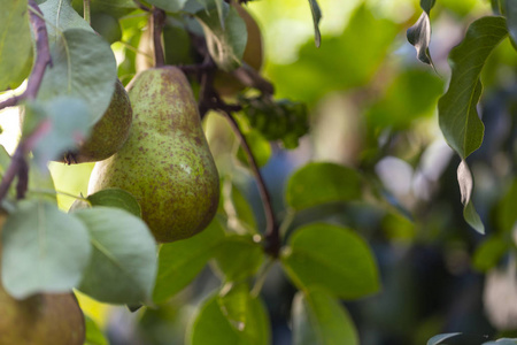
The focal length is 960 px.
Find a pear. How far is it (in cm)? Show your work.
Position in the image: (164, 156)
Endpoints: (153, 69), (174, 239)
Apparent size = sqrt((174 - 153)^2 + (239 - 69)^2) = 171 px
True size ≈ 9.3 cm
Distance from the camera = focal length * true size / apparent size = 960 * 9.3 / 171 = 52.2 cm
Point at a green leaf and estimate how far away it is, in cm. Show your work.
Position in the image: (468, 85)
Endpoints: (454, 148), (484, 17)
Apparent size = sqrt((484 - 454)^2 + (148 - 17)^2) = 134 px
True size ≈ 7.2 cm
Distance from the camera = focal length * true size / apparent size = 960 * 7.2 / 134 = 51.6 cm
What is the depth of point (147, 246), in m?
0.402
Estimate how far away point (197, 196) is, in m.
0.516
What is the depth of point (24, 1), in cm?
44.0
